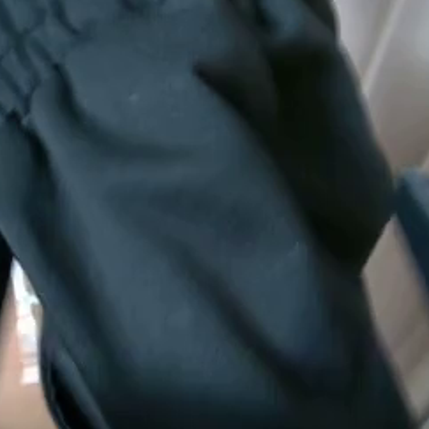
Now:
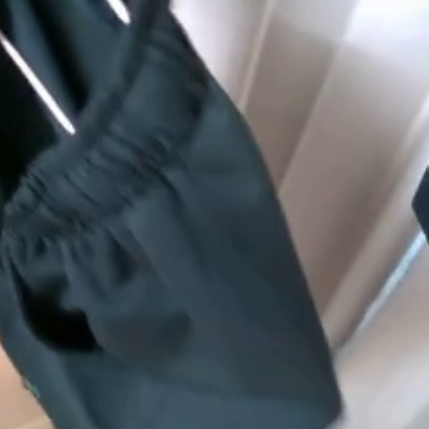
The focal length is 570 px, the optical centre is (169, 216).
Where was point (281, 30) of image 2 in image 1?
[403, 59]
